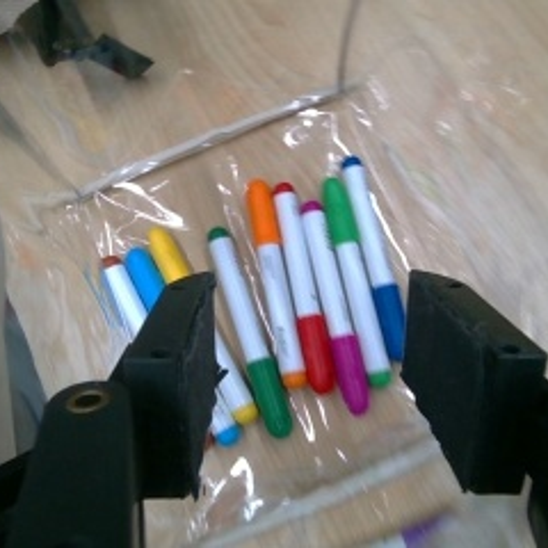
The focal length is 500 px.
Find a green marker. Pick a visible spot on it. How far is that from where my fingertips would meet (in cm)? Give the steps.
Where the fingertips would meet: at (307, 303), depth ~ 11.2 cm
Green marker: at (345, 234), depth ~ 30.7 cm
Forward = object depth - fingertip depth = 30.7 - 11.2 = 19.5 cm
Right of the fingertips ~ 3.9 cm
Down from the fingertips ~ -3.1 cm
Total distance = sqrt(forward**2 + right**2 + down**2) = sqrt(19.5**2 + 3.9**2 + (-3.1)**2) = 20.1 cm
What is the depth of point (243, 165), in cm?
34.0
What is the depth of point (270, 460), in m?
0.290
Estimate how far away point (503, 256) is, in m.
0.316
